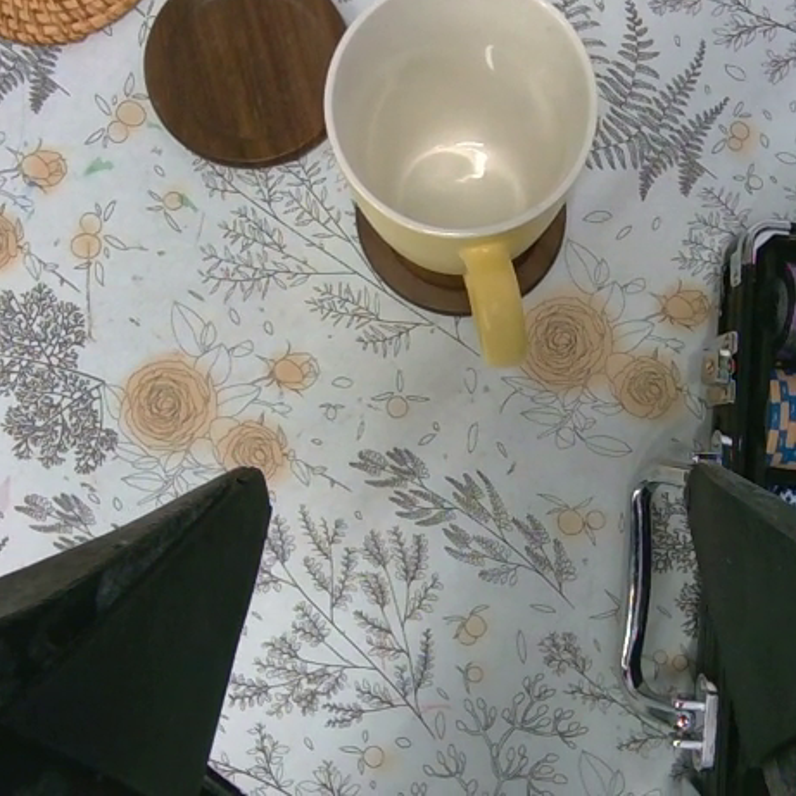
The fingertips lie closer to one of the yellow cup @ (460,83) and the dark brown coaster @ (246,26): the yellow cup.
